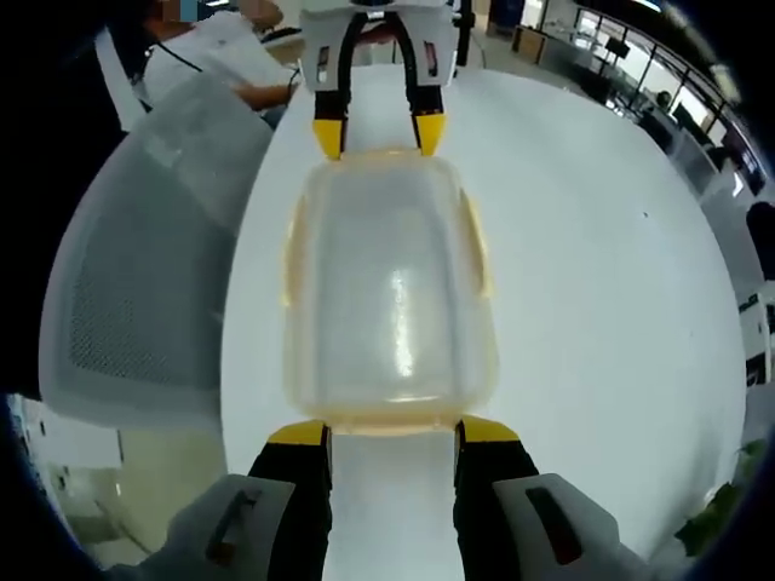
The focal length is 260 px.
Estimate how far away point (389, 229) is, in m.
0.20
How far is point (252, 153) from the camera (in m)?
0.29
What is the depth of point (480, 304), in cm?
18.8
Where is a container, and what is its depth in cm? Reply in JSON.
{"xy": [391, 341], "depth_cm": 17.2}
